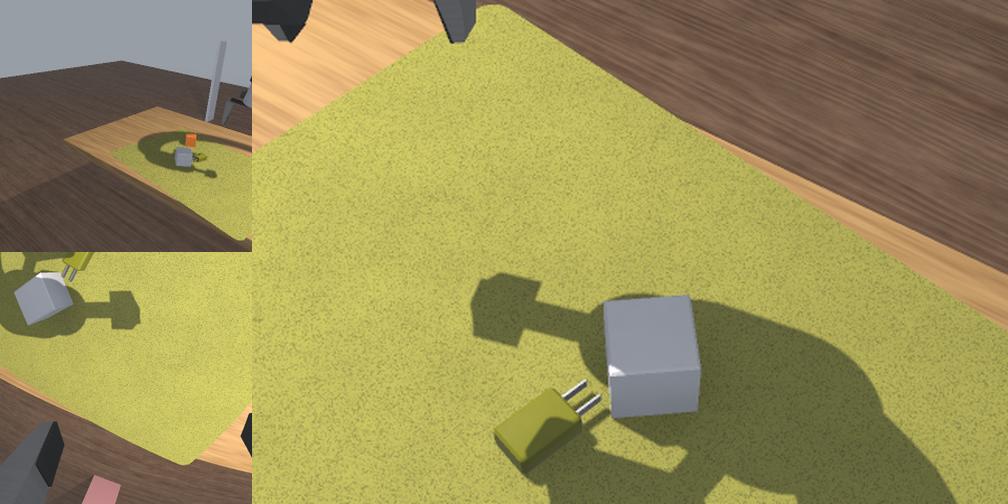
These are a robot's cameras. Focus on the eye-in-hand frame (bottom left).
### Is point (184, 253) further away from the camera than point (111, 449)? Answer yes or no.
No.

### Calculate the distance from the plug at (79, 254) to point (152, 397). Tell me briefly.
21.6 cm or so.

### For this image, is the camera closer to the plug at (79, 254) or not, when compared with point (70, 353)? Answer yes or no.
Yes.

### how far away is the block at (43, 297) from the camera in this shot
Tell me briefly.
Close to 20.9 cm.

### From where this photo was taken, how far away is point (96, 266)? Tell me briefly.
Depth: 22.7 cm.

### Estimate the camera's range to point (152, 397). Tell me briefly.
About 29.3 cm.

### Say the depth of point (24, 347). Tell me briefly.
Maybe 30.7 cm.

